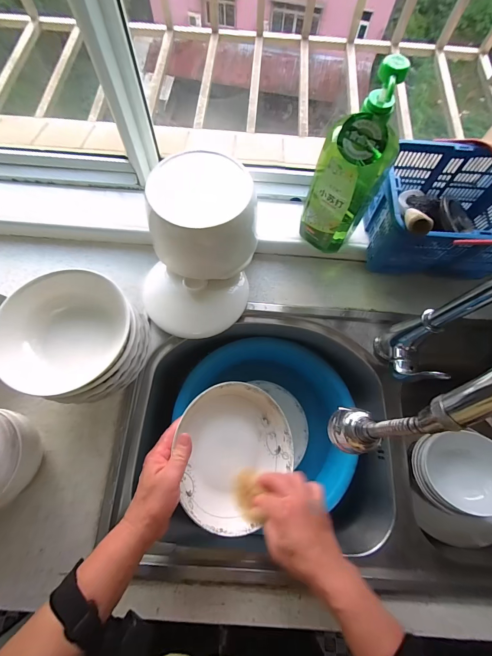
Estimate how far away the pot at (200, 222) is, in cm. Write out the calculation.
Edge pixels: (200, 150), (200, 280)
Physical size ≈ 22.0 cm
Size in the image = 280 - 150 = 130 px
Focal length ≈ 300 px
Distance from the camera = focal length · physical size / size in the image = 300 · 22.0 / 130 = 50.8 cm
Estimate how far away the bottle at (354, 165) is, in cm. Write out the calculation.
Edge pixels: (409, 61), (305, 241)
Physical size ≈ 30.1 cm
Size in the image = √((409 - 305)² + (241 - 61)²) = 208 px
Distance from the camera = focal length · physical size / size in the image = 300 · 30.1 / 208 = 43.4 cm
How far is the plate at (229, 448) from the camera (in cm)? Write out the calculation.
Edge pixels: (234, 381), (234, 537)
Physical size ≈ 22.8 cm
Size in the image = 537 - 381 = 156 px
Distance from the camera = focal length · physical size / size in the image = 300 · 22.8 / 156 = 43.8 cm
